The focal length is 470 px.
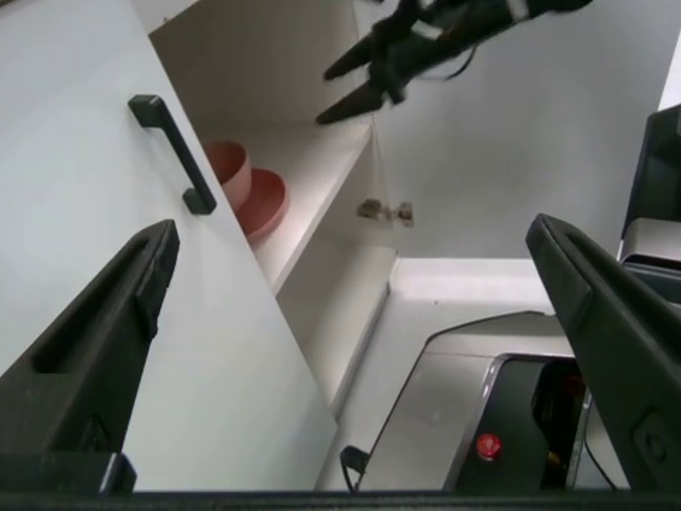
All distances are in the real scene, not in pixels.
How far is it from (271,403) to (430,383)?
204 mm

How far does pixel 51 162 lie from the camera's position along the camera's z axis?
25.4 centimetres

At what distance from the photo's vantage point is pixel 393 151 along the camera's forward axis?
31.20 inches

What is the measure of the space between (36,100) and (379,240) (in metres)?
0.74

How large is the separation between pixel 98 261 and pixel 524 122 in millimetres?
630

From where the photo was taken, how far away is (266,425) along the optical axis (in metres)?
0.50

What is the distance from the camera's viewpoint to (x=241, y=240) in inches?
17.23

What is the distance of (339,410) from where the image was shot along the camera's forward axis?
2.752 ft

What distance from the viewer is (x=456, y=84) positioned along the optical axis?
0.69m

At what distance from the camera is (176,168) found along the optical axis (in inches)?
13.72

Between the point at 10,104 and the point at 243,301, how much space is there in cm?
25.8

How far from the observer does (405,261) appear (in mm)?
1086

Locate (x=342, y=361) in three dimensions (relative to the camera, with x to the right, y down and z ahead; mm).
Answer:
(3, 180, 790)

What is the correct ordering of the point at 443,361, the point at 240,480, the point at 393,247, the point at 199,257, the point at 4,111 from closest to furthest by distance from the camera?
the point at 4,111
the point at 199,257
the point at 240,480
the point at 443,361
the point at 393,247

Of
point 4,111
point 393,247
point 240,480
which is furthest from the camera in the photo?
point 393,247

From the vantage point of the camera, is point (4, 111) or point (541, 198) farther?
point (541, 198)

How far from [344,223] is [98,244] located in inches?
26.41

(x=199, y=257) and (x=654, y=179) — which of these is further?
(x=654, y=179)

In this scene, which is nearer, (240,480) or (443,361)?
(240,480)

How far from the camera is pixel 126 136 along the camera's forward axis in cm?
30.2

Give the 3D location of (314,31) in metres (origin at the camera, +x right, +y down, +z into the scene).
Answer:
(-0.040, -0.330, 0.691)

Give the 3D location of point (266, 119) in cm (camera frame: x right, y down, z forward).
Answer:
(-13.4, -24.1, 83.0)

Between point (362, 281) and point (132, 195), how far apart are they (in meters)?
0.63
